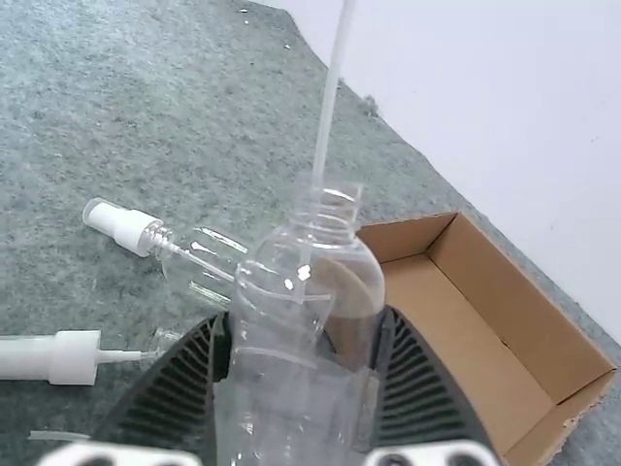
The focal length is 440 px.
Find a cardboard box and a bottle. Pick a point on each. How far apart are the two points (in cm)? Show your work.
Cardboard box: pixel (531, 374), depth ≈ 33.5 cm
Bottle: pixel (307, 305), depth ≈ 12.6 cm
Difference across the image ≈ 18.6 cm
Depth difference = 33.5 - 12.6 = 20.9 cm
Straight-line distance = √(difference across the image² + depth difference²) = √(18.6² + 20.9²) = 28.0 cm
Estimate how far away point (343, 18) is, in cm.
61.4
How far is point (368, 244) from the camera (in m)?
0.32
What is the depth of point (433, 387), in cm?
9.5
